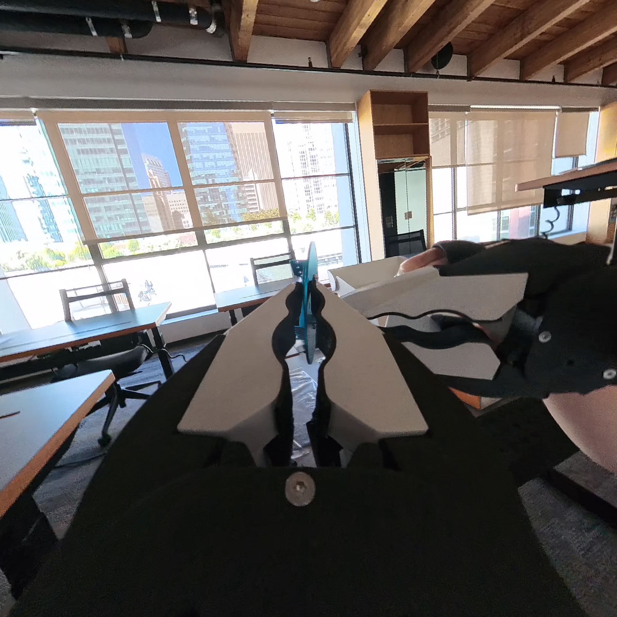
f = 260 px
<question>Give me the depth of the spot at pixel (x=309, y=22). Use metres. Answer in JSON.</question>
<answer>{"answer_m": 2.988}</answer>
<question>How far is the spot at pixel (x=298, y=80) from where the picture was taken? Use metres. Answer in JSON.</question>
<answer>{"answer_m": 3.280}</answer>
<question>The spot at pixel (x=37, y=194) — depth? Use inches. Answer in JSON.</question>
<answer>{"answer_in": 113.6}</answer>
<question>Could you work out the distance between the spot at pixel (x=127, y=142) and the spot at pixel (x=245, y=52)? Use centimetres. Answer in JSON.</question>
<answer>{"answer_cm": 170.0}</answer>
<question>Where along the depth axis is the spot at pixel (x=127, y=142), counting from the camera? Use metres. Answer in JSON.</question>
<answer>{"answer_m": 3.056}</answer>
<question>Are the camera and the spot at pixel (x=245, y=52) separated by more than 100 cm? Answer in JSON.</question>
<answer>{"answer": true}</answer>
